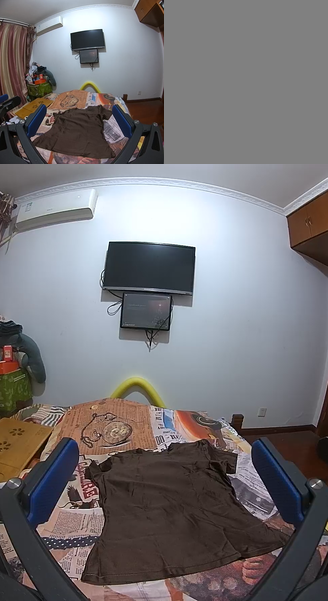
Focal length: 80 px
- So how far away from us is the brown shirt at 80,128 in this picture? Give it in meters. Tell me briefly.
- It's about 0.40 m away.
- Does the surface at 57,47 or the surface at 131,64 sit farther from the camera? Tell me briefly.
- I think the surface at 57,47.
- How far off is the surface at 129,54 from whoever took this picture? Give it in meters. Tell me briefly.
- Close to 1.39 m.
- What's the camera depth reading for the surface at 77,39? Give it in meters. Tell me briefly.
- 1.52 m.
- Range to the surface at 83,86? Give it in meters. Tell me briefly.
- It's 1.77 m away.
- Guess how far the surface at 77,27 is from the lens. Give it in meters. Tell me briefly.
- 1.51 m from the camera.
